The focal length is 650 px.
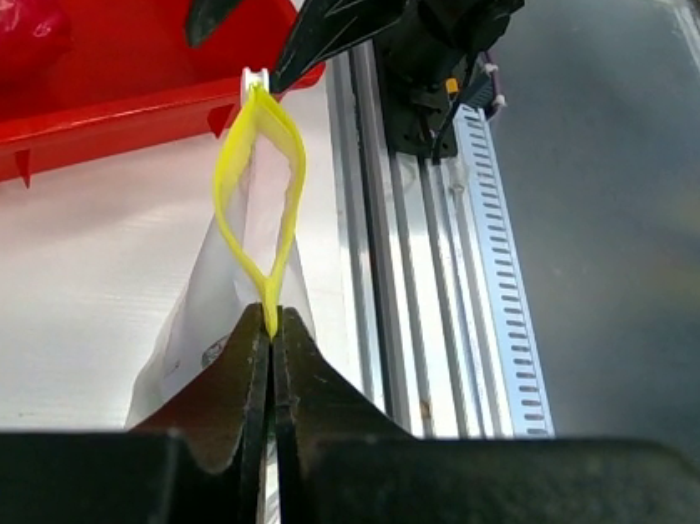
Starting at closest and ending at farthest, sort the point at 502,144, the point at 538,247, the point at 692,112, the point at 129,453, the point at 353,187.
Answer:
1. the point at 129,453
2. the point at 353,187
3. the point at 538,247
4. the point at 502,144
5. the point at 692,112

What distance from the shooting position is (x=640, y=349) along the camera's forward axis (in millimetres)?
608

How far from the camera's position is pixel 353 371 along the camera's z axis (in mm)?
467

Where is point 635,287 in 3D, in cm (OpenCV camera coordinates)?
(26.7, 2.4, 64.1)

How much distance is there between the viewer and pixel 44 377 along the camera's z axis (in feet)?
1.211

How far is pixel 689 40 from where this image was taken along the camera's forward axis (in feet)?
2.999

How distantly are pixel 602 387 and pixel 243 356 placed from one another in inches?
20.39

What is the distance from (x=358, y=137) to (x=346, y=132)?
0.037 ft

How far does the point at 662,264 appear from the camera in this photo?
67.6 cm

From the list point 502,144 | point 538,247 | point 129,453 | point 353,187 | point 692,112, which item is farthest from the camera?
point 692,112

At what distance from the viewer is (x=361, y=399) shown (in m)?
0.094

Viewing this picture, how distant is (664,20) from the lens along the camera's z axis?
0.910 m

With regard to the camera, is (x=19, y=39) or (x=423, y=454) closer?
(x=423, y=454)

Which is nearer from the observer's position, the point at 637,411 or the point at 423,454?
the point at 423,454

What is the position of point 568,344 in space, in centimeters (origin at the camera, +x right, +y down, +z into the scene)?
(18.3, 6.9, 57.1)

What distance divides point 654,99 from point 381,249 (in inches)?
18.77

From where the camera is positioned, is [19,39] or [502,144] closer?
[19,39]

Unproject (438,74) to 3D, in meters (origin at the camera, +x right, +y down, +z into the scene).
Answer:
(0.078, -0.169, 0.589)

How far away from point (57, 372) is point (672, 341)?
0.535 meters

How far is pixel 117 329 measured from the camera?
40.1cm

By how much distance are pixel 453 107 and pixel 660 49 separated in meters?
0.440

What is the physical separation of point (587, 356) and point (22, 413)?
44.4 centimetres

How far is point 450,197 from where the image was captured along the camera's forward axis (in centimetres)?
58.2
